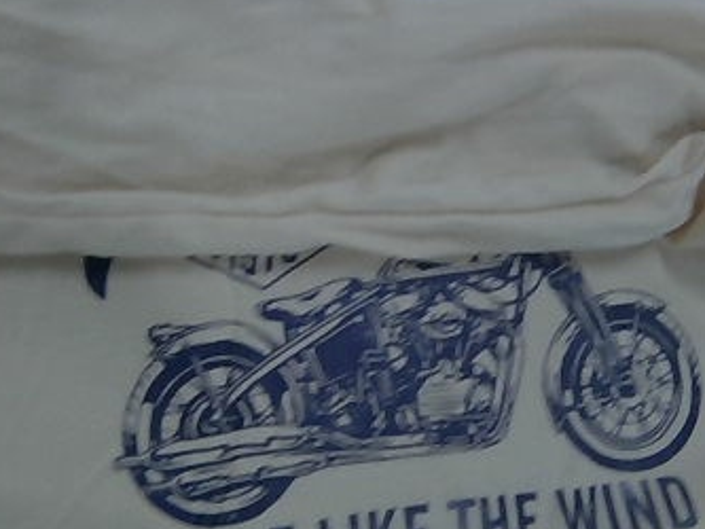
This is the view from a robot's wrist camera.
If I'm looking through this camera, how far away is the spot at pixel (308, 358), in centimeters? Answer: 26.9 centimeters
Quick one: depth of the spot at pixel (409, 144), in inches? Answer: 10.8 inches
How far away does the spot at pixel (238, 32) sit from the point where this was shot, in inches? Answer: 10.6 inches
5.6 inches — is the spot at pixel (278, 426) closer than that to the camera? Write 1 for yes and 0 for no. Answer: 0
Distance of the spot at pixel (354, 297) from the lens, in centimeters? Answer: 27.2 centimeters
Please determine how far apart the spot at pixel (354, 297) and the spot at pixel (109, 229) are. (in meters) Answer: 0.069 meters
